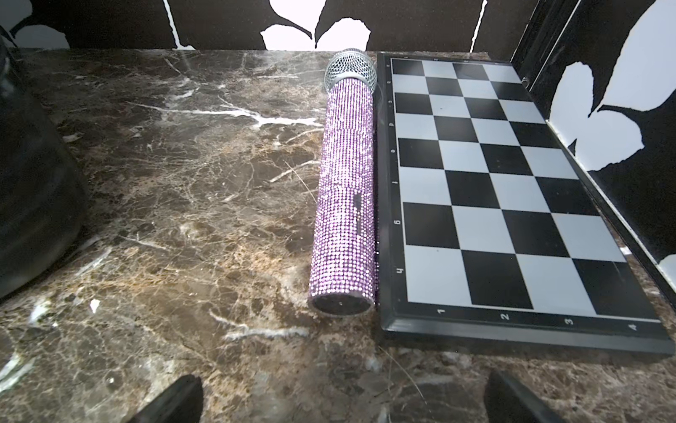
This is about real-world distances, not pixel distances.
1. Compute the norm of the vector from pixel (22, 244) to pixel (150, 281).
64 millimetres.
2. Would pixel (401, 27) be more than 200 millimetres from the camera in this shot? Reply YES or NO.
YES.
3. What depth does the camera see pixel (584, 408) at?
138 millimetres.
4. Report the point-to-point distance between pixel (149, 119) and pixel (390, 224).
253 millimetres.
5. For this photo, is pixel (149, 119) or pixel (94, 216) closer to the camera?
Pixel (94, 216).
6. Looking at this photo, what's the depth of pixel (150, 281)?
176 millimetres.
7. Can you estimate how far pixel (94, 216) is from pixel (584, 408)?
320 millimetres.
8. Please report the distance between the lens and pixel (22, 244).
154 millimetres.
